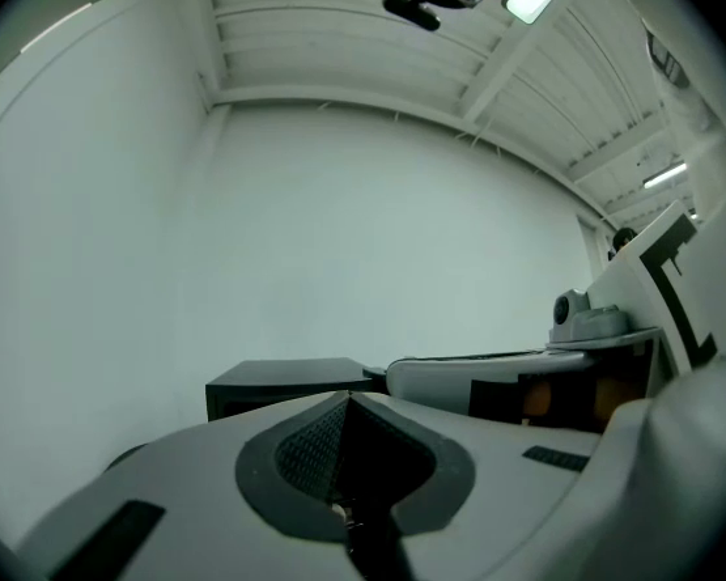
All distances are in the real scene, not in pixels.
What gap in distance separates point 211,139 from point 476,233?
1866 mm

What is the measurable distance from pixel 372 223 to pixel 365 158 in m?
0.48

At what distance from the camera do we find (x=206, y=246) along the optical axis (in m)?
0.80

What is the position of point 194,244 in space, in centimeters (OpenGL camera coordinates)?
(-83.8, 24.1, -78.2)

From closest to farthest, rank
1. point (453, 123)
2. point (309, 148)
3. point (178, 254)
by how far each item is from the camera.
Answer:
1. point (178, 254)
2. point (309, 148)
3. point (453, 123)

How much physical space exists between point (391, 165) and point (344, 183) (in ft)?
1.23

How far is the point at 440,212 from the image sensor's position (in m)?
1.20

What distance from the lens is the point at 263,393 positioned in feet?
1.05

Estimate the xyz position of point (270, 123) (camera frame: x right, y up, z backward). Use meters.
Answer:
(-0.603, 1.137, -1.020)

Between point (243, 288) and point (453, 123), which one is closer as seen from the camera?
point (243, 288)

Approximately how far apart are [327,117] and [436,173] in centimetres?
87.2

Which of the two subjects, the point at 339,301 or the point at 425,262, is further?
the point at 425,262

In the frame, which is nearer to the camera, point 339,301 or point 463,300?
point 339,301

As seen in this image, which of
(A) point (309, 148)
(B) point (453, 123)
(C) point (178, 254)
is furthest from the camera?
(B) point (453, 123)

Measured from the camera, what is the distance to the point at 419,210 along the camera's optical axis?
115.7 centimetres

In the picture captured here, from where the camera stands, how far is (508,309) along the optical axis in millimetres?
1224

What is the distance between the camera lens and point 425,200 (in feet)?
3.89

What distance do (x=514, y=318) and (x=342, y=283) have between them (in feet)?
4.07

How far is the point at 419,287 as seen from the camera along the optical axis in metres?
1.06

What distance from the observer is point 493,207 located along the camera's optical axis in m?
1.36

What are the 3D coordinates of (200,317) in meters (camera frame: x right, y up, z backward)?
(-0.752, -0.122, -0.745)

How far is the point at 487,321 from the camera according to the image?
3.787 feet

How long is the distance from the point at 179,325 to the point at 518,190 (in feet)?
8.94
